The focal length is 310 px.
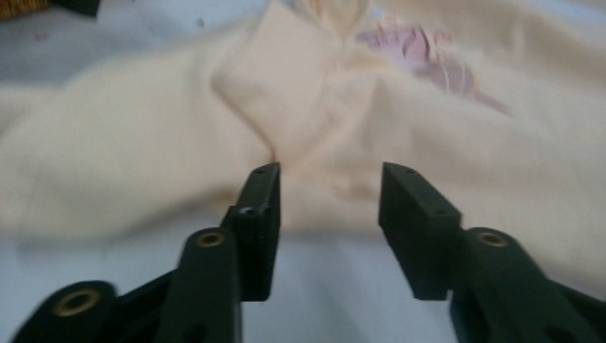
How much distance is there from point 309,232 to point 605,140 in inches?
6.70

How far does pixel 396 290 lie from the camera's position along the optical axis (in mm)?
130

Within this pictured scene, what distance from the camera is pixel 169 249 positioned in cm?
14.3

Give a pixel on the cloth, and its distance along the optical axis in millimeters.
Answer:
(358, 107), 190 millimeters

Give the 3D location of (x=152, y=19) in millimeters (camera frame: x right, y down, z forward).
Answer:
(-134, -136, 276)

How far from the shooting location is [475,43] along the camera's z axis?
230mm

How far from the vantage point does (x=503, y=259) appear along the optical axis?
6.2 centimetres

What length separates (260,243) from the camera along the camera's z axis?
0.241 ft

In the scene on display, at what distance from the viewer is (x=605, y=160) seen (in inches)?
6.40

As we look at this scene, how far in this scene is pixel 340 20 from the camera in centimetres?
25.4

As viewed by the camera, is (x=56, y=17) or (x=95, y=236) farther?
(x=56, y=17)

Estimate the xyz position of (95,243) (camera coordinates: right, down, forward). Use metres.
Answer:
(-0.096, 0.034, 0.142)

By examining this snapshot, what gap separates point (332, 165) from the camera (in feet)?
0.546

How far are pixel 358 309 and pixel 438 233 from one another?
0.228ft

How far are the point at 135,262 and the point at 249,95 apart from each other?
11.2cm

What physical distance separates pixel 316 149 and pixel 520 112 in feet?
0.414

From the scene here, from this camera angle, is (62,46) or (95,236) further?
(62,46)

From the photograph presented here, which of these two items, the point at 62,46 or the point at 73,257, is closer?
the point at 73,257
